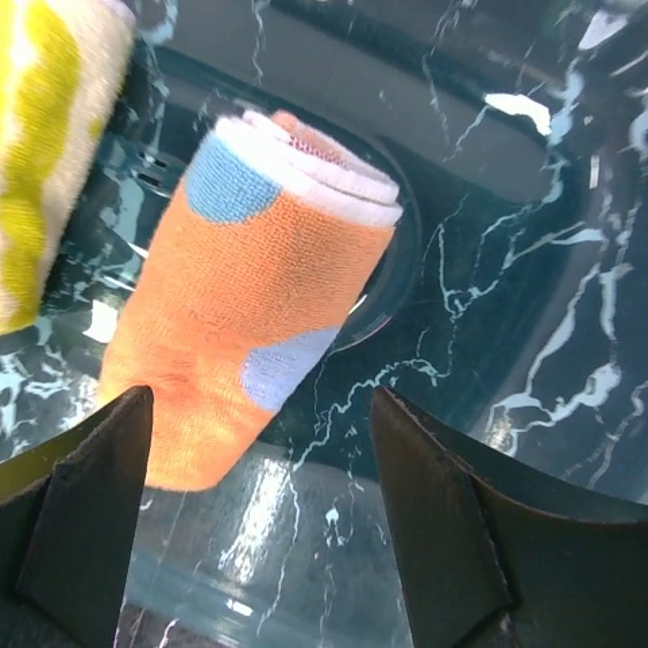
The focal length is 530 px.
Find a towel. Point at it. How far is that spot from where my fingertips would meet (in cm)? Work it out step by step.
Where the fingertips would meet: at (259, 398), depth ≈ 14.9 cm
Towel: at (270, 239), depth ≈ 15.0 cm
Forward = object depth - fingertip depth = 15.0 - 14.9 = 0.1 cm
Right of the fingertips ≈ 0.3 cm
Down from the fingertips ≈ -4.5 cm
Distance = √(forward² + right² + down²) = √(0.1² + 0.3² + (-4.5)²) = 4.5 cm
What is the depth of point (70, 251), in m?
0.236
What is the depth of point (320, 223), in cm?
15.1
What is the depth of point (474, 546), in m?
0.077
